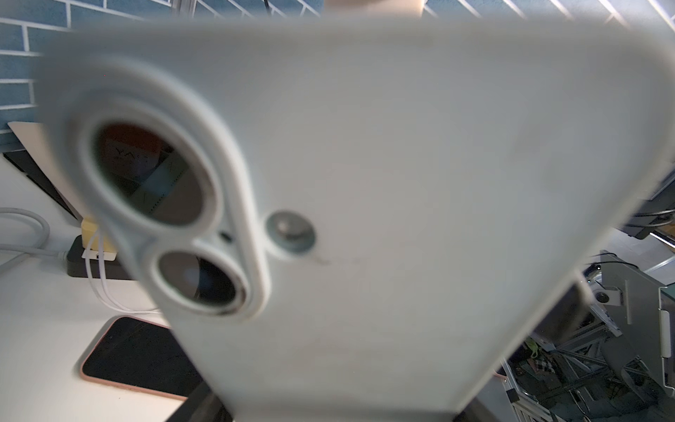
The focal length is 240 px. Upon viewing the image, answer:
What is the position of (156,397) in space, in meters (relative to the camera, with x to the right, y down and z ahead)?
(-0.210, 0.194, 0.286)

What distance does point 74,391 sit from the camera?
25.6cm

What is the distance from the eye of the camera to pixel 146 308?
0.34 meters

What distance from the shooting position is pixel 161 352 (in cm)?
30.9

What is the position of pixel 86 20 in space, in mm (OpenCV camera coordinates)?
(-430, -343, 420)

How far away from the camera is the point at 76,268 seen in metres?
0.32

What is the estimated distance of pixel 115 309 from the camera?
1.052ft

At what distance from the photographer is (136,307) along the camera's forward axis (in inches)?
13.24

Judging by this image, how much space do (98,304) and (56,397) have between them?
10.2 cm

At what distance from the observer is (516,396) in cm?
64.6

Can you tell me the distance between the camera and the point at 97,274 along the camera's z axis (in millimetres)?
330

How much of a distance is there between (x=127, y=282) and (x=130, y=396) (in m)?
0.15

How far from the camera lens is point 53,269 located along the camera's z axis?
31.5 cm

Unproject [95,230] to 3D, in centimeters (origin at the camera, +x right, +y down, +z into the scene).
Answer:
(-30.1, 0.4, 30.3)

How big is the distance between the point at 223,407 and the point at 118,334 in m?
0.33
